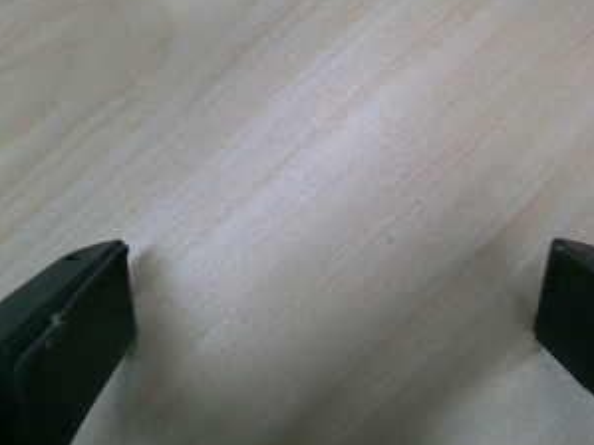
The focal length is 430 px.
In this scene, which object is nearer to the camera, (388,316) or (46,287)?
(46,287)

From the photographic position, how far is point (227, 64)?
11.0 centimetres

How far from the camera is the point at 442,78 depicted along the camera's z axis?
110mm

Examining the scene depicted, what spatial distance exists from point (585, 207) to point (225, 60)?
0.10 m

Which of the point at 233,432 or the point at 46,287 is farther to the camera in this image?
the point at 233,432

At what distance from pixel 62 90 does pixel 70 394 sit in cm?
7.7

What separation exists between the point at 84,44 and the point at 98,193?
0.132 ft

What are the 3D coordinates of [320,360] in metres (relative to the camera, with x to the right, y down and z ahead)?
(0.005, 0.031, 0.096)

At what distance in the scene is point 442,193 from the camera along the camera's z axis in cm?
10.4

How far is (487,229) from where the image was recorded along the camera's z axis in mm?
103

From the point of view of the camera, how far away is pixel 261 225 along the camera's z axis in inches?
4.01

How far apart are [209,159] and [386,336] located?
0.193ft

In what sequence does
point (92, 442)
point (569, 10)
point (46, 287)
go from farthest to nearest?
1. point (569, 10)
2. point (92, 442)
3. point (46, 287)

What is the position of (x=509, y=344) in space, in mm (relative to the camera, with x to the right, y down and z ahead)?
(48, 28, 98)

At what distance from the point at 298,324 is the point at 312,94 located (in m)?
0.06

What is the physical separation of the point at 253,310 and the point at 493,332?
0.181ft

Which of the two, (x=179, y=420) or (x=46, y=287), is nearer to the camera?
(x=46, y=287)

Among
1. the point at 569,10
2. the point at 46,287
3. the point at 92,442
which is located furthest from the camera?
the point at 569,10

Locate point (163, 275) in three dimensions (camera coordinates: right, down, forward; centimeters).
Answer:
(-3.1, 1.2, 9.9)

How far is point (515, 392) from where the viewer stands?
0.10 meters

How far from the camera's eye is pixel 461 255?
0.10 m

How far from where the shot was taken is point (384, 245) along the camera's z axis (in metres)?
0.10

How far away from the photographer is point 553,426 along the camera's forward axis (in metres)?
0.10
